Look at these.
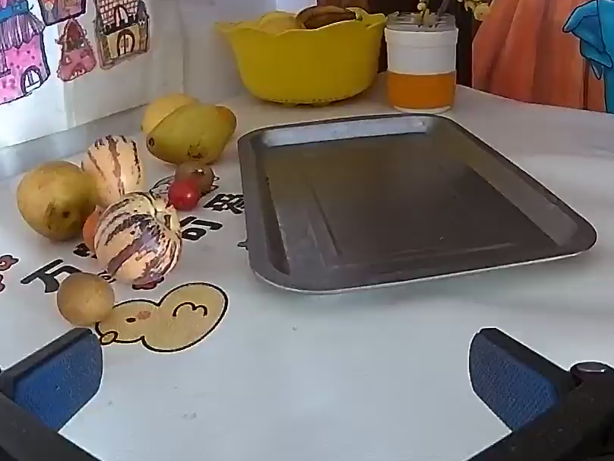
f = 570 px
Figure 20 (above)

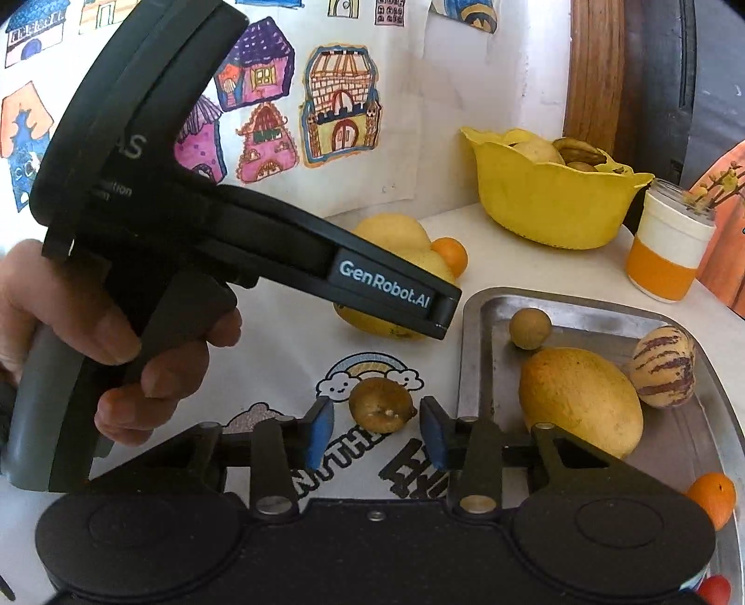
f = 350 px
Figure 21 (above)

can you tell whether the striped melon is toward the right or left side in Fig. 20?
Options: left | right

left

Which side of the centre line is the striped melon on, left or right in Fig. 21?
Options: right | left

right

